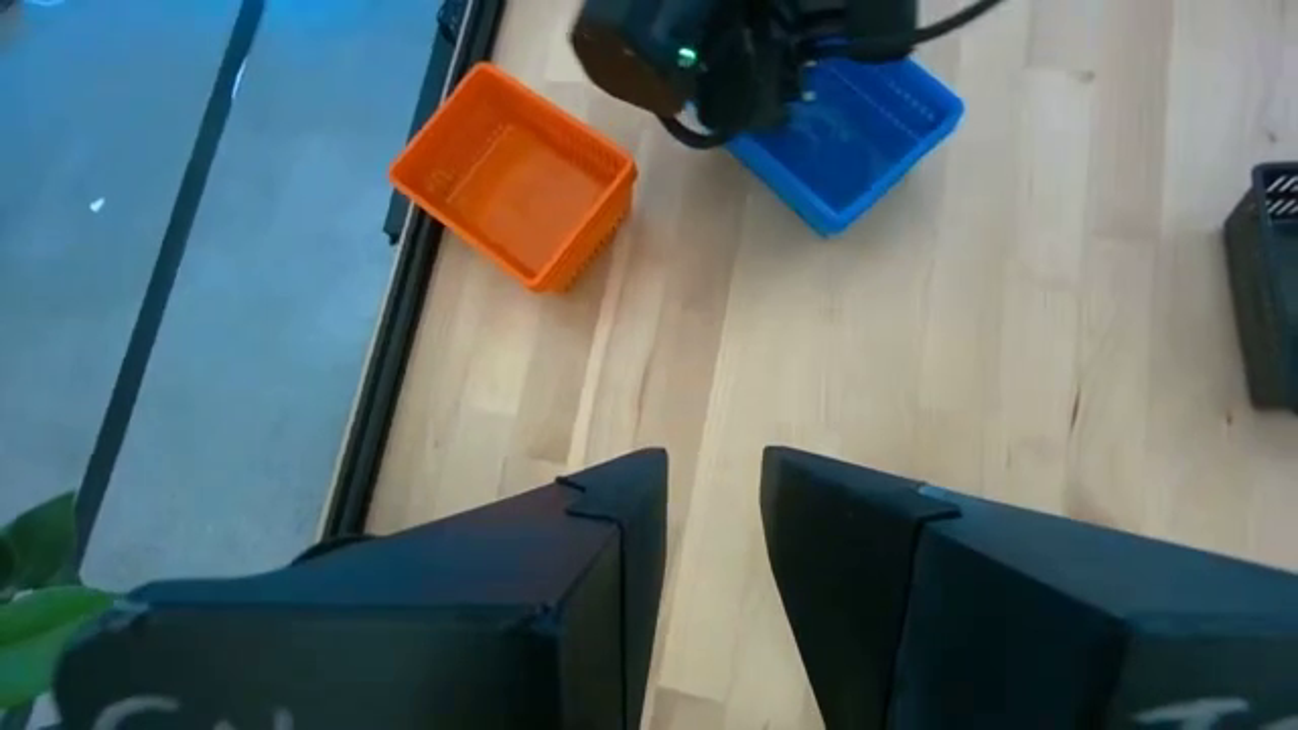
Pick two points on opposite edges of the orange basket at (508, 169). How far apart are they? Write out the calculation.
True span ≈ 15.9 cm
Edges: (435, 114), (608, 243)
Span in pixels = √((608 - 435)² + (243 - 114)²) = 216 px
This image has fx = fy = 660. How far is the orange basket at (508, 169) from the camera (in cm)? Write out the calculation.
Depth = focal length × true span / span in pixels = 660 × 15.9 / 216 = 48.6 cm
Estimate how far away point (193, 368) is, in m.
1.48
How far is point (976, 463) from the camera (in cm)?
43.6
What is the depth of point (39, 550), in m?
0.22
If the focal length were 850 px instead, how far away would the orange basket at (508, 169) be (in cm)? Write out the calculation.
Depth = focal length × true span / span in pixels = 850 × 15.9 / 216 = 62.6 cm
